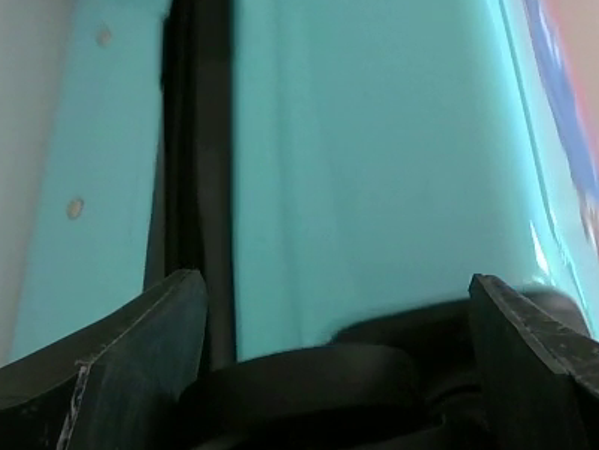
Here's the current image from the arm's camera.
Operator: For the log: distance between the surface at (x=580, y=344) and the surface at (x=414, y=54)? [mm]
Robot: About 145mm
Operator: Estimate how far from the lens the surface at (x=165, y=407) is. [mm]
Robot: About 114mm
Operator: Determine whether the surface at (x=580, y=344) is positioned at a distance of less than 50mm from the camera.
Robot: Nope
Operator: closer to camera: the surface at (x=414, y=54) or the surface at (x=33, y=144)?
Robot: The surface at (x=414, y=54)
Operator: Distance of the surface at (x=484, y=8) from the lens? [mm]
Robot: About 209mm
